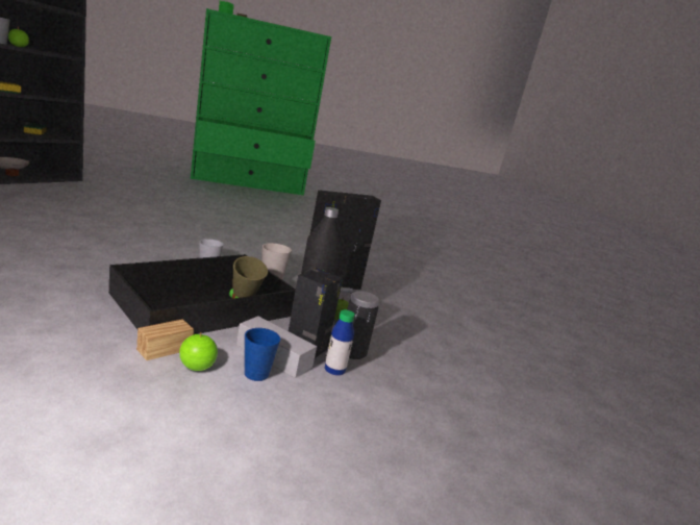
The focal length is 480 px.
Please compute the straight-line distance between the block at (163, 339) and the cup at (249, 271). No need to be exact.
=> About 13 inches.
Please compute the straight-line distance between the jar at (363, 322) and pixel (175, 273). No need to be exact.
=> About 21 inches.
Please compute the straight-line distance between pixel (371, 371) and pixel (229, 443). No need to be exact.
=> About 15 inches.
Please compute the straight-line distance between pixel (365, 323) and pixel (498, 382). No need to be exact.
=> About 14 inches.
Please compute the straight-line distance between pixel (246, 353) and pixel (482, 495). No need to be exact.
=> About 19 inches.
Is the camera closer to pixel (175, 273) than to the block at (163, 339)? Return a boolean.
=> False
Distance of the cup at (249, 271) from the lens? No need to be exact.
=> About 47 inches.
